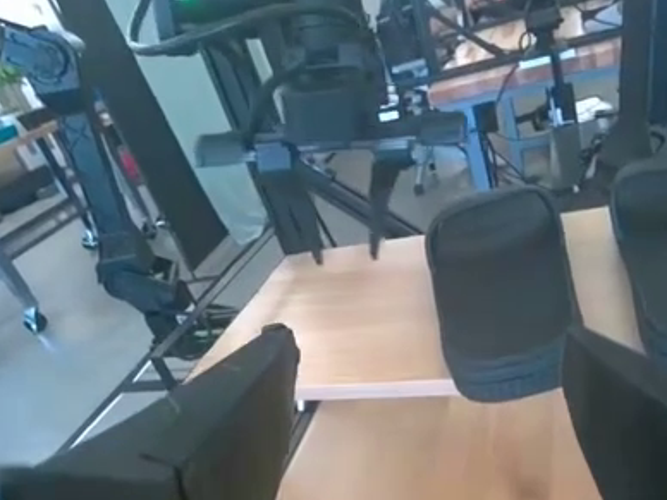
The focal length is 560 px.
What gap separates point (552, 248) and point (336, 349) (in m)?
0.159

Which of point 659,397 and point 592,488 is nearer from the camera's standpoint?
point 659,397

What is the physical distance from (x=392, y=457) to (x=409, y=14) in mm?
1892

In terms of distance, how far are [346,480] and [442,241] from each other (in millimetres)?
233

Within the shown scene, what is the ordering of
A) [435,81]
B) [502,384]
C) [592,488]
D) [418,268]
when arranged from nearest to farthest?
[502,384]
[592,488]
[418,268]
[435,81]

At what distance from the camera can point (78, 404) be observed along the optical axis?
103.61 inches

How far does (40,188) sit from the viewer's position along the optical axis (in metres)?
4.038

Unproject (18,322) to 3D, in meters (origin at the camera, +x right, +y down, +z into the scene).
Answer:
(-2.098, 0.486, 3.859)

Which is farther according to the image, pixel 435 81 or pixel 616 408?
pixel 435 81

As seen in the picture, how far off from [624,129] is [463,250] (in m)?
0.214

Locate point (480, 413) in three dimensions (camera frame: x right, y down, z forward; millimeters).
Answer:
(129, 142, 468)

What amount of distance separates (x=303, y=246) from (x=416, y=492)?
24.7 cm

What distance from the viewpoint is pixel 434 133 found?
1.224 feet

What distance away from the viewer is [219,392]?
74mm

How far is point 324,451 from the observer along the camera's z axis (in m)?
0.499

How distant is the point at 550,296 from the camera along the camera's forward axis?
0.284 meters

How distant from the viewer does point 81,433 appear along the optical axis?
2.405 m

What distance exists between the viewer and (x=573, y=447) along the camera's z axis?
40.2 cm

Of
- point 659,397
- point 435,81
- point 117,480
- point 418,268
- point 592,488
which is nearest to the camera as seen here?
point 117,480

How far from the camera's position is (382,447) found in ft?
1.564

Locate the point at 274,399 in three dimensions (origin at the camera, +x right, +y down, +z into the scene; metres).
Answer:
(-0.009, 0.023, 0.085)

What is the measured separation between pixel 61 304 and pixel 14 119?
122.1 cm

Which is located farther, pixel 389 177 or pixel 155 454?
pixel 389 177
